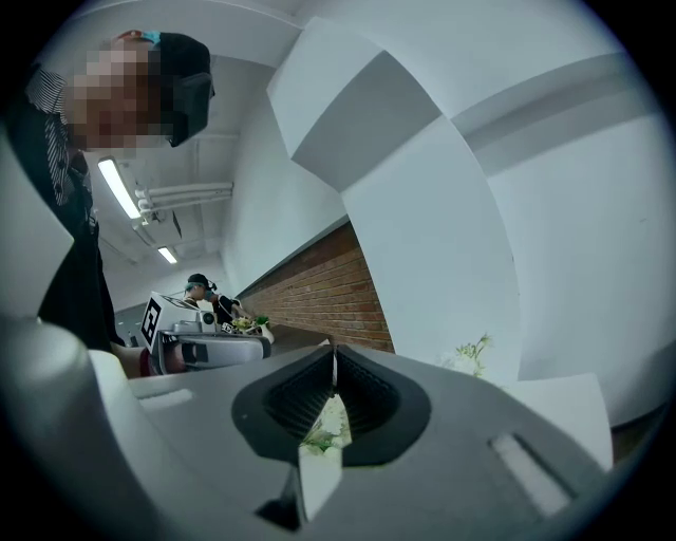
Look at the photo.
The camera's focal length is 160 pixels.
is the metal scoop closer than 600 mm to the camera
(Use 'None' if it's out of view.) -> None
Give me the direct distance from the pale flower sprig @ (x=474, y=353) to the point at (x=198, y=234). (Use 'None' if it's out of view.) -> I get 4409 mm.
If you stretched a string from the point at (x=315, y=129) straight to the point at (x=412, y=241), how long would it be? -> Best guess: 405 mm.
How far off is the point at (x=373, y=291) from whoever took this picture? -> Its depth is about 790 mm.
